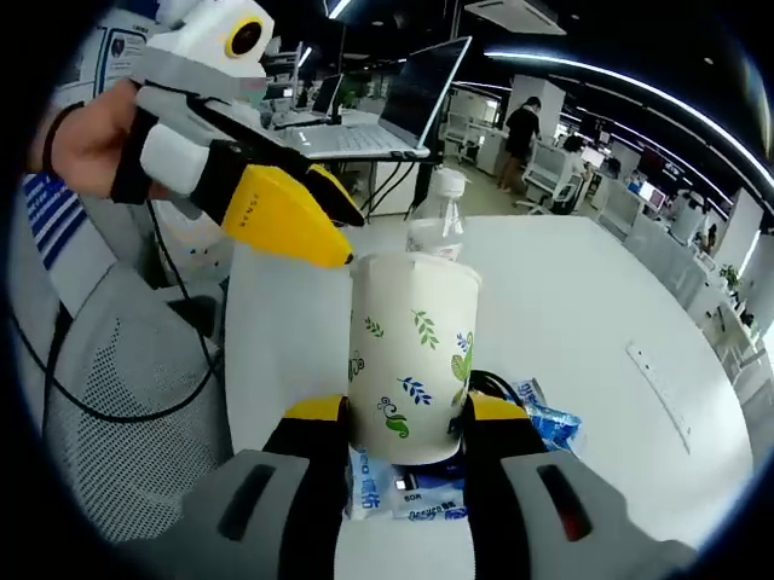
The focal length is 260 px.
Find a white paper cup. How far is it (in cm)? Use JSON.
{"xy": [413, 355], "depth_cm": 8.6}
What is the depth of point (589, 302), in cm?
39.7
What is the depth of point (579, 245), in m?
0.587
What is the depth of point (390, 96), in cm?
57.4
